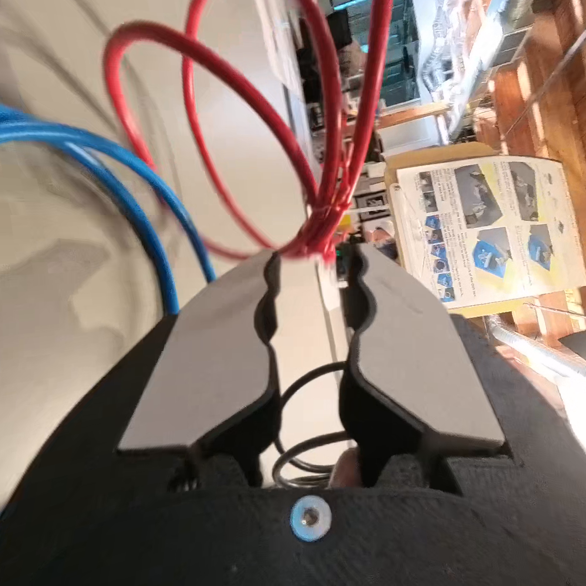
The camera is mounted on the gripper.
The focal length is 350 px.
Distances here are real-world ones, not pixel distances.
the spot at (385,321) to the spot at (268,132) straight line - 42 cm.
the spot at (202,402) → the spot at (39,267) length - 10 cm.
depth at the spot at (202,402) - 7 cm.
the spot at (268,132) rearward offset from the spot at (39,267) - 31 cm.
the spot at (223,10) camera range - 36 cm.
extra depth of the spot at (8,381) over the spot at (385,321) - 3 cm.
